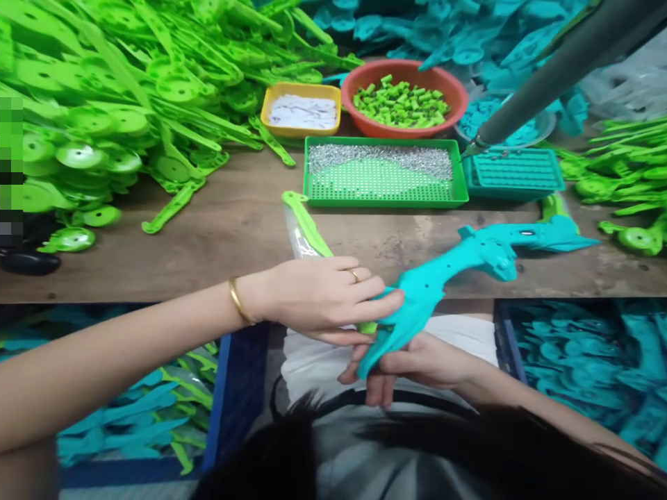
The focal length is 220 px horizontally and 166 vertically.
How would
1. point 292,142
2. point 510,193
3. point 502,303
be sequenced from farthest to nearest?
1. point 502,303
2. point 292,142
3. point 510,193

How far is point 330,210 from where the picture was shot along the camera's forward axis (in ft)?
1.14

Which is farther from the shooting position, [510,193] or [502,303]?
[502,303]

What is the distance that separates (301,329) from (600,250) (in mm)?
488

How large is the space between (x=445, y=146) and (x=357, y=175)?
0.533 feet

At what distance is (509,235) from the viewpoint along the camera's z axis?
0.909ft

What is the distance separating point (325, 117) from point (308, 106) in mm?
39

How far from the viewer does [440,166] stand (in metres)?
0.35

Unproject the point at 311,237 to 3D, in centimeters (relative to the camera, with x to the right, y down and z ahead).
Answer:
(-2.1, -1.7, 21.9)

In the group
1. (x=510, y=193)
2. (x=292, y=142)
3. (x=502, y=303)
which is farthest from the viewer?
(x=502, y=303)

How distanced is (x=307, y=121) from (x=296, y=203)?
24.8cm

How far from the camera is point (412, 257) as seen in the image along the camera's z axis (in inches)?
12.80

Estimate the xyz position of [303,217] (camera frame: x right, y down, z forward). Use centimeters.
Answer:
(-3.0, -4.3, 22.3)

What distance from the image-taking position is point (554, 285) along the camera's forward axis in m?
0.31

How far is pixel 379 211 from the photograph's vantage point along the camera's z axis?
34.5 centimetres

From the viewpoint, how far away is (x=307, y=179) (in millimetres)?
352

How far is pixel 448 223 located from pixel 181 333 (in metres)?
0.37

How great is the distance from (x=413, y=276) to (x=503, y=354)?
17.74 inches

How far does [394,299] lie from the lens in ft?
0.59

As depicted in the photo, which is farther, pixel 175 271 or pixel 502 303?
pixel 502 303

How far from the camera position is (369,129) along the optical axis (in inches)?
13.72

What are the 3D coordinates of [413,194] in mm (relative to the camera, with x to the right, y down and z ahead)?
(130, -118, 347)
